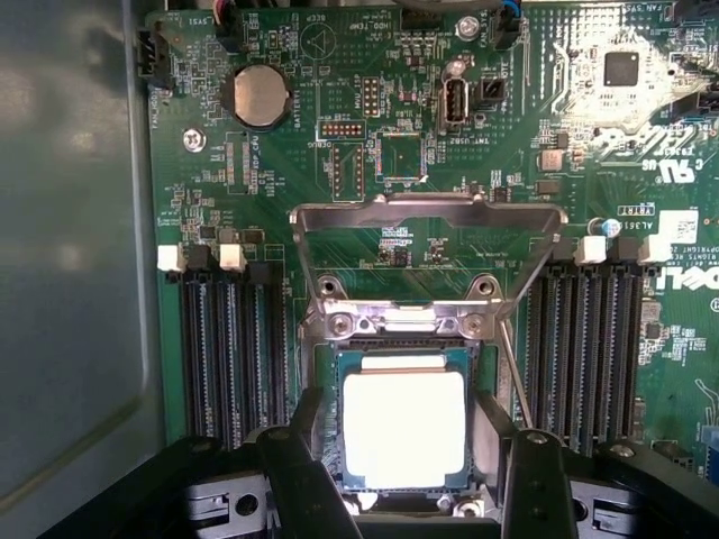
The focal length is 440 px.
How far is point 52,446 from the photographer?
11.2 centimetres

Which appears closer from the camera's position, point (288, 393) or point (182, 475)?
point (182, 475)

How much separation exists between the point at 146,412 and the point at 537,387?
0.140m

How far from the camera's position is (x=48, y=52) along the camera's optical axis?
0.364ft

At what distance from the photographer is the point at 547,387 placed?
0.514ft

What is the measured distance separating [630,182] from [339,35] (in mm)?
112

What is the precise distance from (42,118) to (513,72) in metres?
0.140

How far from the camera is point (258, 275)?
0.139 m

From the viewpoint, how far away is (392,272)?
0.157m

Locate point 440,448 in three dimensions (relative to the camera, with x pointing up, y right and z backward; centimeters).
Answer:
(-6.2, 2.9, -15.6)

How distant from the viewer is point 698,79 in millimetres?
146

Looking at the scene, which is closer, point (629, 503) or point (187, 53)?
point (629, 503)

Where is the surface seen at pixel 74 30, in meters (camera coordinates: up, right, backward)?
(0.067, -0.078, -0.120)

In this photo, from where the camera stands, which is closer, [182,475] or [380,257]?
[182,475]

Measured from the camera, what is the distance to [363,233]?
0.156m

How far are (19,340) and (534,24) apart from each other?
176 millimetres

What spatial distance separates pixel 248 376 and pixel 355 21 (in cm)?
12.9

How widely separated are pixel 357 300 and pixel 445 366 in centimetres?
3.8

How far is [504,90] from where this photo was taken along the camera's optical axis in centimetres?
14.7

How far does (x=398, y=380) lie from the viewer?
0.153 m

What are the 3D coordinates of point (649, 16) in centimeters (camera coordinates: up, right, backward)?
(8.6, 9.6, -14.5)
